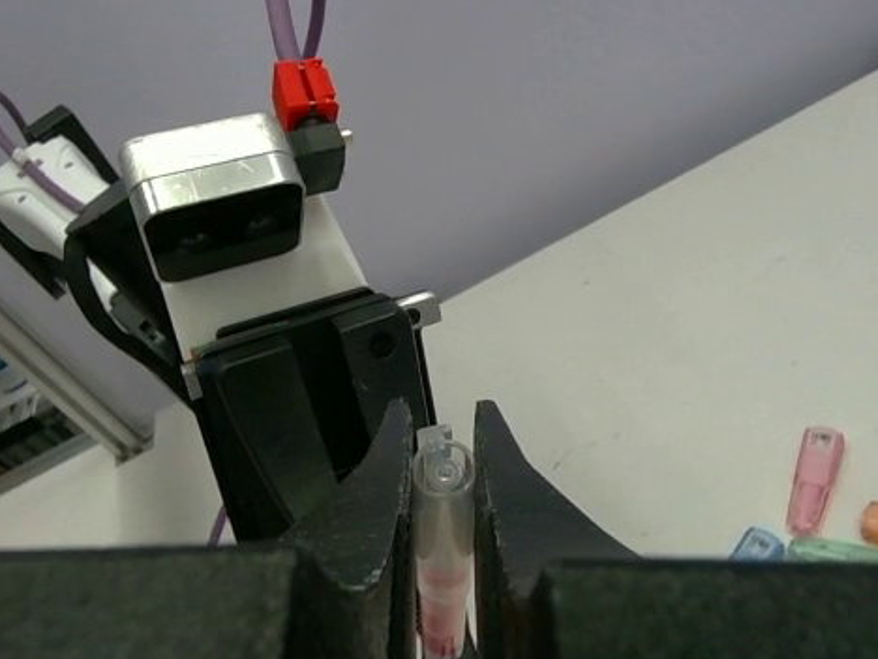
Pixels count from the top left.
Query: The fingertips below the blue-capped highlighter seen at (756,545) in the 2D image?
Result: no
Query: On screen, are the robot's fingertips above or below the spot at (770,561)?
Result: above
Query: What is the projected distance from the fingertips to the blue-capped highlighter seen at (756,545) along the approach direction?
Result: 11.3 cm
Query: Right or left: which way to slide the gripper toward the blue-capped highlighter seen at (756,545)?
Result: right
